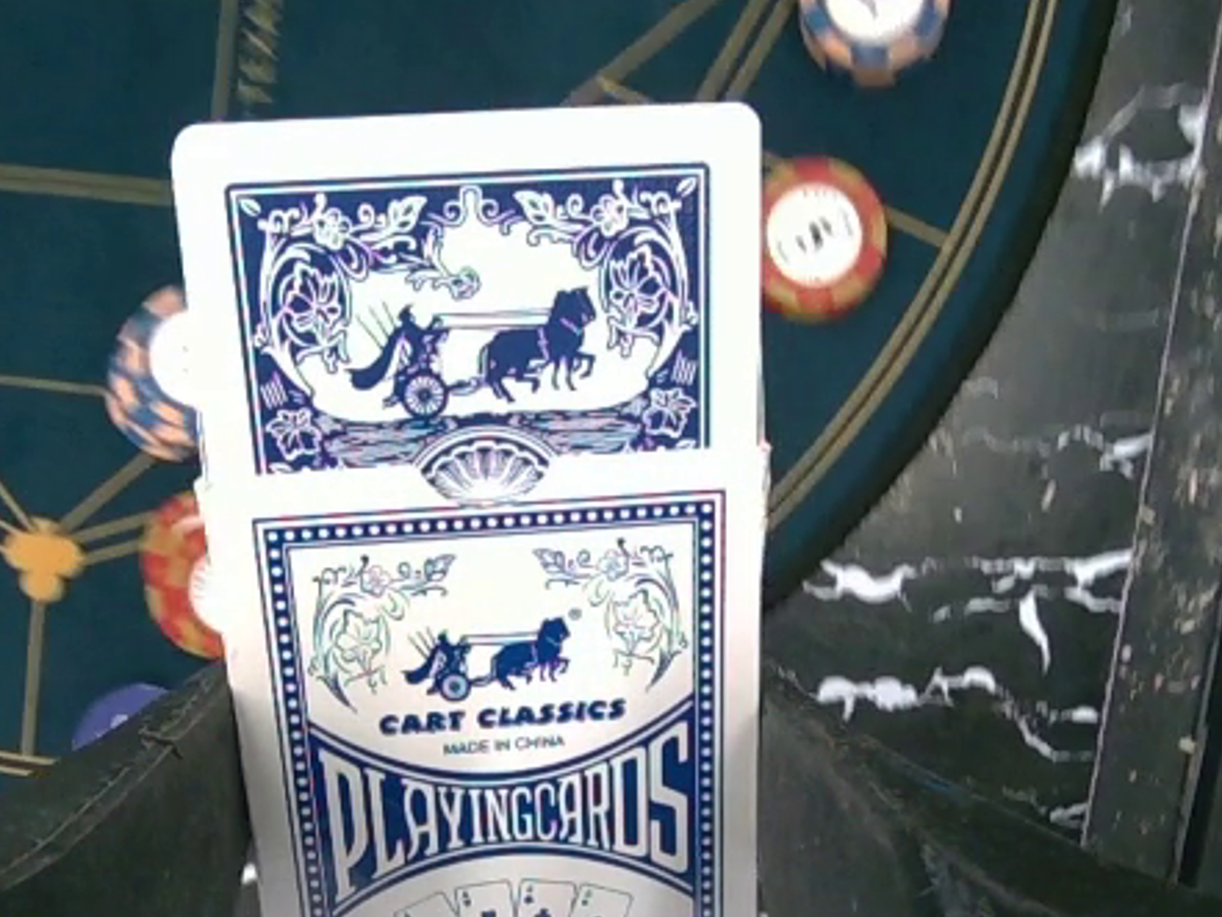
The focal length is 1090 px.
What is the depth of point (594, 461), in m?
0.123
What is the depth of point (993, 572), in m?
0.321
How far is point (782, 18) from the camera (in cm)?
30.6
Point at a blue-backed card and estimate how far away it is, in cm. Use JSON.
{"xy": [422, 281], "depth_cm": 11.7}
